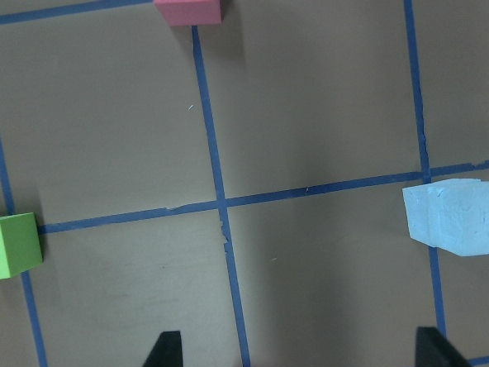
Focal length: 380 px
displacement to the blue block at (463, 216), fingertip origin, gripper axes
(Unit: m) 0.157 metres to the right, 0.023 metres up, 0.177 metres forward
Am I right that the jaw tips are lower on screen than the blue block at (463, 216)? yes
